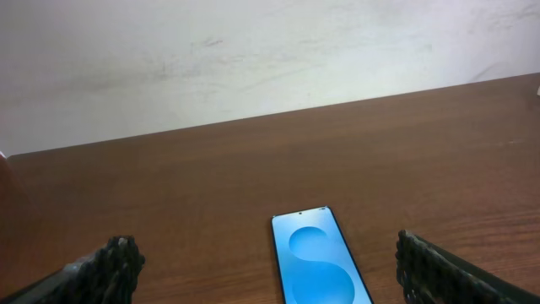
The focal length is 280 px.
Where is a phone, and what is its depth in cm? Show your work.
Pixel: (319, 274)
Endpoints: (278, 267), (350, 254)
Span in the image = sqrt((350 - 278)**2 + (267 - 254)**2) = 73 px
Physical span ~ 7.3 cm
Depth = focal length * physical span / span in the image = 280 * 7.3 / 73 = 28.0 cm
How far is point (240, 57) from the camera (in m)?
0.555
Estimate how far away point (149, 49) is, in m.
0.532
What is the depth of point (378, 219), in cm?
31.8
